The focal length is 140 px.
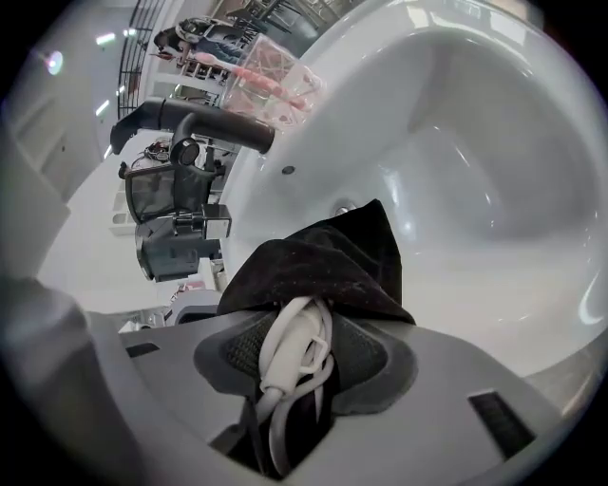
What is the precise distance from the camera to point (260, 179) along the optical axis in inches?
8.84

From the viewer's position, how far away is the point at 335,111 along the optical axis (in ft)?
0.42

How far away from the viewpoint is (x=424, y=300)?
174 millimetres

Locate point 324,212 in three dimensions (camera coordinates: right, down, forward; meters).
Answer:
(0.034, -0.047, 0.261)

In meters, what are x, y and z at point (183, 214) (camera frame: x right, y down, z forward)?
(-0.287, -0.054, 0.277)

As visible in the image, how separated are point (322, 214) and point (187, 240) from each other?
1387 millimetres

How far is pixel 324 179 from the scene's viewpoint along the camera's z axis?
22.7 cm

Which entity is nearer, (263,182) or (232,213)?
(263,182)

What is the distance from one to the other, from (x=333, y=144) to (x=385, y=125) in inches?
2.86

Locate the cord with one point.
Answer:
[289, 350]

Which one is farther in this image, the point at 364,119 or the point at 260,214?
the point at 260,214

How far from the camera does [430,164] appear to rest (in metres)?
0.14

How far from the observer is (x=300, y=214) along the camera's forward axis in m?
0.29

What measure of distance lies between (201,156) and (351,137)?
1.21 m

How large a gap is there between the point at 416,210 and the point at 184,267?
1.76 meters

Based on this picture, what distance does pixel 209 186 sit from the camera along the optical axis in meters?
0.93

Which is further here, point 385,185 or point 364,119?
point 385,185

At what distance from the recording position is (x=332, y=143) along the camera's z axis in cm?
16.9
